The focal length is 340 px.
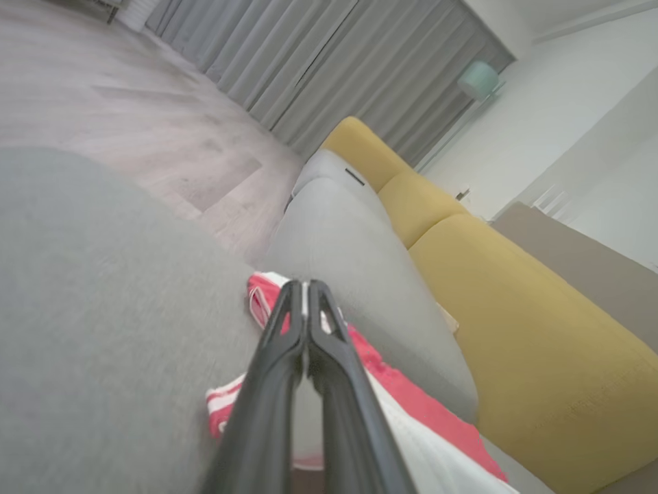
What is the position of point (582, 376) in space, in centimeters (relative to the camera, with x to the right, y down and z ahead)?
(53.5, 27.4, 71.7)

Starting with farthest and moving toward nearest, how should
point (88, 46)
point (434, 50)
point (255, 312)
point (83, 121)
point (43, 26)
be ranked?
point (434, 50) → point (88, 46) → point (43, 26) → point (83, 121) → point (255, 312)

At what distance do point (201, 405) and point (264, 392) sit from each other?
0.186 metres

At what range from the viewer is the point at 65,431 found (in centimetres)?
15.3

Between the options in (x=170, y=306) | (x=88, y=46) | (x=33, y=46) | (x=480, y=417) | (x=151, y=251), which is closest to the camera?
(x=170, y=306)

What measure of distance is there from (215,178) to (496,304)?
1.289 m

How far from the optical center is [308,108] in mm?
3611

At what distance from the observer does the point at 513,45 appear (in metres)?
3.402

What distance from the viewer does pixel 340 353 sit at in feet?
0.251

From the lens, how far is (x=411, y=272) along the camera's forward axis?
1.200 metres

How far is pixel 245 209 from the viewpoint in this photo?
155.8 centimetres

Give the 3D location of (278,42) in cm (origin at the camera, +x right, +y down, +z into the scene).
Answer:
(-50.8, -204.5, 337.1)

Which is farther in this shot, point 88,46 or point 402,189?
point 402,189

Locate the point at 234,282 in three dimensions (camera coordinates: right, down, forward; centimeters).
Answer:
(-10.6, 3.9, 36.6)

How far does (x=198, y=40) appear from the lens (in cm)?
334.8

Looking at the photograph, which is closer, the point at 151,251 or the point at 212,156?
the point at 151,251

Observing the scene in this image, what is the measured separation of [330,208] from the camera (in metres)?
1.119

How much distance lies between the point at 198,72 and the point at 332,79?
1360 millimetres

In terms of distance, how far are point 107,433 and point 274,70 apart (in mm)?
3835

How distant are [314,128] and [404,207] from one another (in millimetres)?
1962

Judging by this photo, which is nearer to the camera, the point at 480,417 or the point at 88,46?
the point at 480,417

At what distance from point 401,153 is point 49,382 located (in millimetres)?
3909

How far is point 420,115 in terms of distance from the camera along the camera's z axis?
12.002 feet
